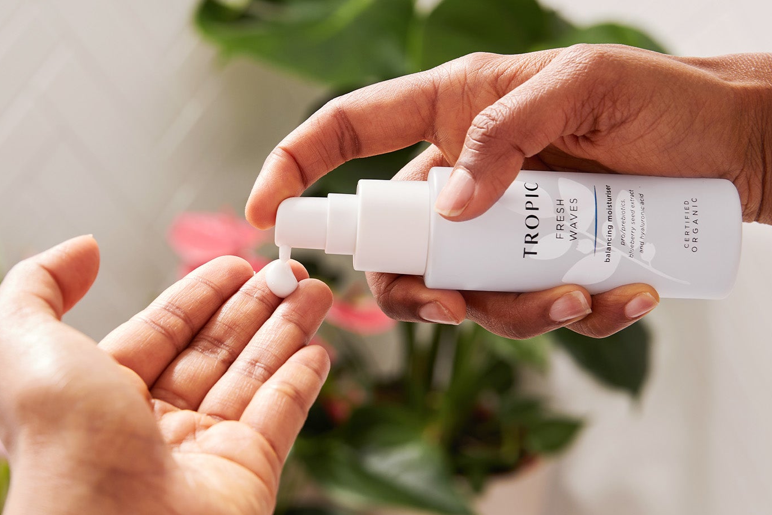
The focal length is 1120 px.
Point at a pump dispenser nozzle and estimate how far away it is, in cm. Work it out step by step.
Pixel: (363, 224)
Edges: (275, 221), (426, 228)
Size in the image = √((426 - 275)² + (228 - 221)²) = 151 px
Physical size ≈ 5.0 cm
Distance = focal length × physical size / size in the image = 1120 × 5.0 / 151 = 37.1 cm
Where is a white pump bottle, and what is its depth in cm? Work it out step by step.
Pixel: (535, 234)
Edges: (275, 227), (739, 237)
Size in the image = √((739 - 275)² + (237 - 227)²) = 464 px
Physical size ≈ 15.3 cm
Distance = focal length × physical size / size in the image = 1120 × 15.3 / 464 = 36.9 cm
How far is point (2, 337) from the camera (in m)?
0.348
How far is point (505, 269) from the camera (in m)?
0.367
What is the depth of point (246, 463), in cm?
35.6
